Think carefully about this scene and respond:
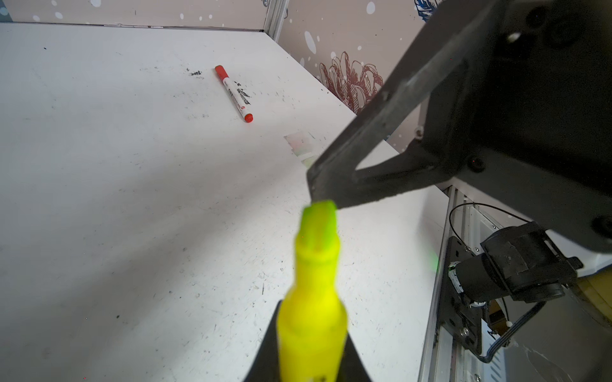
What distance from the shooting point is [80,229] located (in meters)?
0.207

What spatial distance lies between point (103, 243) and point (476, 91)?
30.2cm

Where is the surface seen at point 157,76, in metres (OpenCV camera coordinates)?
(-0.250, -0.174, 0.366)

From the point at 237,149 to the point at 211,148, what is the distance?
3.9 centimetres

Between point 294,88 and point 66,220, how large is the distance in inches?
18.62

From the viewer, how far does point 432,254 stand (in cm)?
40.9

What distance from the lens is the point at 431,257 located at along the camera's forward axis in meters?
0.403

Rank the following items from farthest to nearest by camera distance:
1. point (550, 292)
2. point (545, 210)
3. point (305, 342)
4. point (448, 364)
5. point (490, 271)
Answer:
1. point (490, 271)
2. point (448, 364)
3. point (550, 292)
4. point (545, 210)
5. point (305, 342)

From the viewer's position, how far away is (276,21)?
0.691m

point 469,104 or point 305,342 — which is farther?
point 469,104

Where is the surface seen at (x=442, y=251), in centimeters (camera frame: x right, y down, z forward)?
(27.1, 12.1, 42.3)

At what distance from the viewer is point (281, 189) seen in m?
0.341

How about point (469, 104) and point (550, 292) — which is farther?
point (550, 292)

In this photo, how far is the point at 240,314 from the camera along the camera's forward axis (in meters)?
0.224

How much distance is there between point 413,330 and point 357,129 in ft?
1.117

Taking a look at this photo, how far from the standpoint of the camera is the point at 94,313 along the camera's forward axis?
7.10 inches

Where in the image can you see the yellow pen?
[315,290]

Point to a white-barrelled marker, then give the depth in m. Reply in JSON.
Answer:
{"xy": [233, 94], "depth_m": 0.407}

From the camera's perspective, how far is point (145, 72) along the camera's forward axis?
36.1cm
